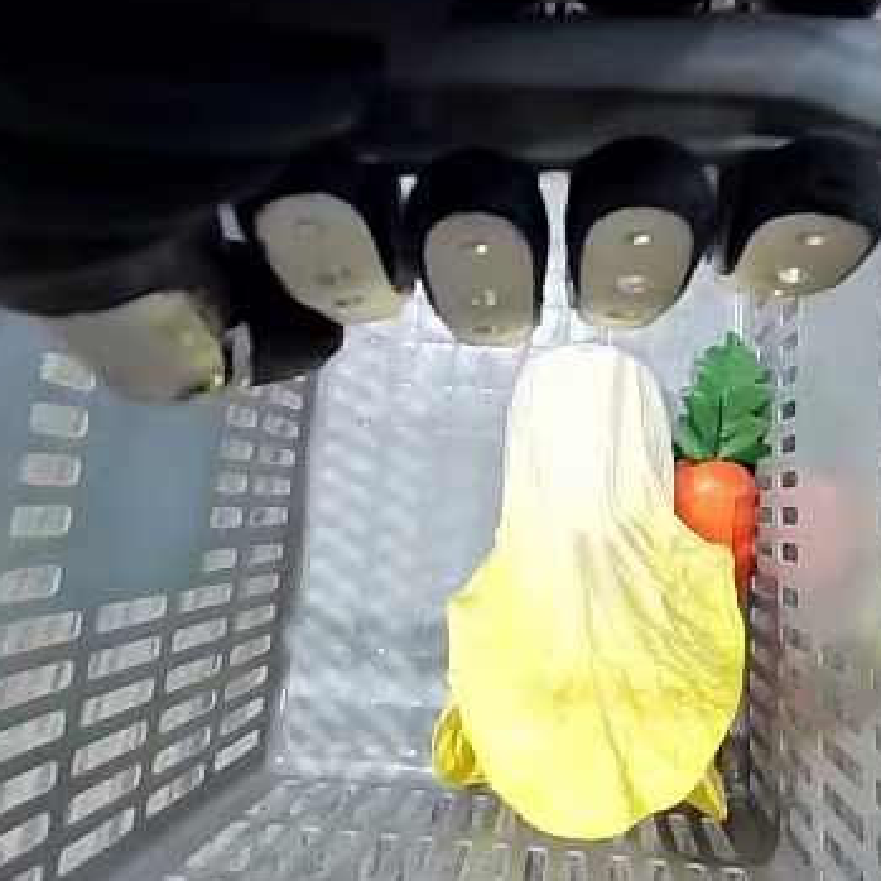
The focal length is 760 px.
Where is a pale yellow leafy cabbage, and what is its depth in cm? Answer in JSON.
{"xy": [589, 637], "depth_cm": 27.9}
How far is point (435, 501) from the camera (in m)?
0.36
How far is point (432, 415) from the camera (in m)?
0.39
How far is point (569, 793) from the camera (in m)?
0.27
